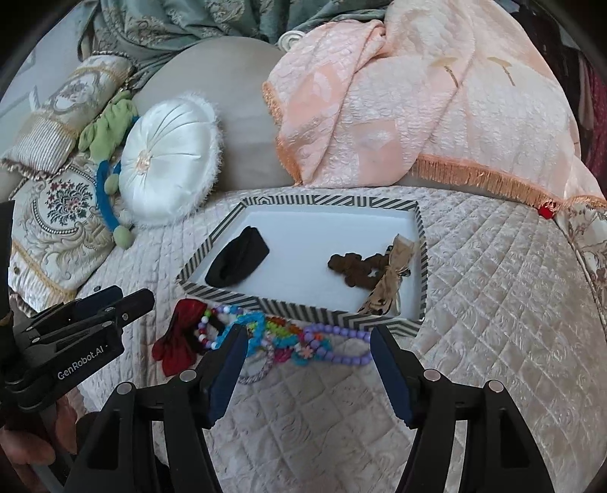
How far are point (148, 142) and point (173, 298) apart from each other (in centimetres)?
44.7

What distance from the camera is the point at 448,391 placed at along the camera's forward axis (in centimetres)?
6.1

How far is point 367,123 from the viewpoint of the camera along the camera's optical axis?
39.4 centimetres

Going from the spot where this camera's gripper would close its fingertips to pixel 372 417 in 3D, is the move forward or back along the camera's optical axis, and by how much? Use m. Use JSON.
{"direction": "forward", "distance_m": 0.043}

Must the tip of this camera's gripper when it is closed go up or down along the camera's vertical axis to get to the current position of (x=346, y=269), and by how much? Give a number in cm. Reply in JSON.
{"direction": "up", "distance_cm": 3.6}

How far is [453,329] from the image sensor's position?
0.22 metres

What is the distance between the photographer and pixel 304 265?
1.080 feet

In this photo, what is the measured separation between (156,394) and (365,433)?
17.4 centimetres

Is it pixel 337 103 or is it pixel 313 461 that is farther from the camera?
pixel 337 103

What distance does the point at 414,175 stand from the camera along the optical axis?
1.392 ft

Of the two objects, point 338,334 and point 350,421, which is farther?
point 338,334

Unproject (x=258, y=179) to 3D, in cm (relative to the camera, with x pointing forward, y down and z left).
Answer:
(59.9, -24.5, 13.0)

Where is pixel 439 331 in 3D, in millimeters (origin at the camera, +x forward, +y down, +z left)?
(220, 68, -147)

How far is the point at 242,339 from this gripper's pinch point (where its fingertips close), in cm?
3.8

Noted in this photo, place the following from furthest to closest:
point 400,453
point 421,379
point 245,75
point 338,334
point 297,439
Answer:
point 245,75, point 338,334, point 297,439, point 400,453, point 421,379

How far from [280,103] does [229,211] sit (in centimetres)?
28.4

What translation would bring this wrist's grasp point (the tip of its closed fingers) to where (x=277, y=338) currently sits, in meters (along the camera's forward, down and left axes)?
(0.114, 0.038, 0.031)

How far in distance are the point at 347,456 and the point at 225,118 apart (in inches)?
27.48

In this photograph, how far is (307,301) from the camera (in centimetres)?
28.4

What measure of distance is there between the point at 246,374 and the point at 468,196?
521 millimetres

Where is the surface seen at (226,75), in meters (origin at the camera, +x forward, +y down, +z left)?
(0.431, -0.511, 0.208)

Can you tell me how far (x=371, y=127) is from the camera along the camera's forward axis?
39.5cm

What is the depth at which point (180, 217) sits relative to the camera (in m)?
0.51

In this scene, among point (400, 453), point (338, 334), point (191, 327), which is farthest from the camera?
point (191, 327)

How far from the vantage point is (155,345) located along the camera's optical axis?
0.24 meters

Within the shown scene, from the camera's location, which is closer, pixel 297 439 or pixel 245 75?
pixel 297 439

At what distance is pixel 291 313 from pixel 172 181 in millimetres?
450
